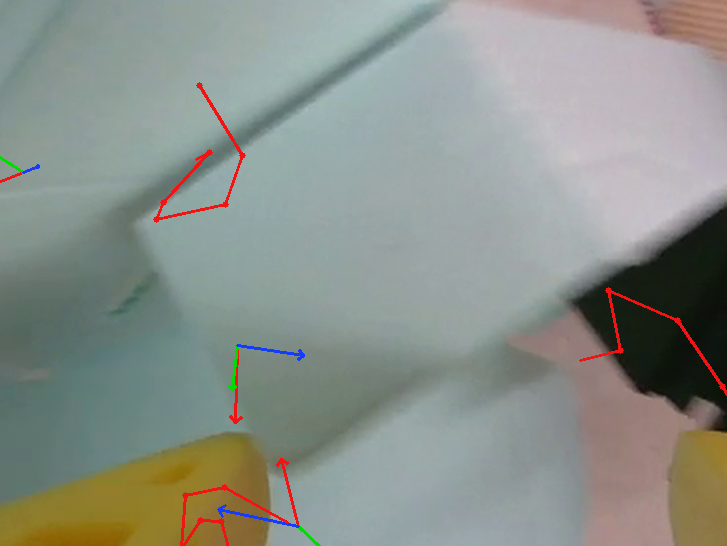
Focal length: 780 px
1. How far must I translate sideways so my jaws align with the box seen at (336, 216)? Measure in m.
0.015 to the left
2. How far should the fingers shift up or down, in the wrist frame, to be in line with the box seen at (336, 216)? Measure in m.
0.030 up
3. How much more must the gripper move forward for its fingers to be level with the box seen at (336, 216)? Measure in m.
0.010
